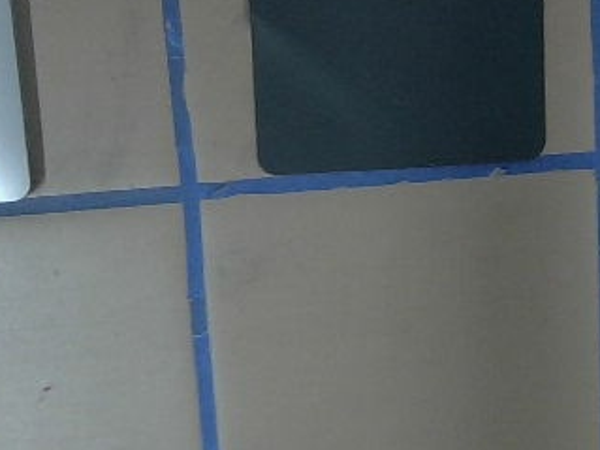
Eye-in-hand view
> How far does the point at (337, 40) sit from the point at (215, 249)? Use centimeters.
about 13.9 cm
> How far does the point at (514, 445) sit from the point at (384, 300)? Use centimeters.
about 12.0 cm
> How far does the point at (268, 91) sit from the point at (420, 275)? Use centimeters.
about 14.0 cm
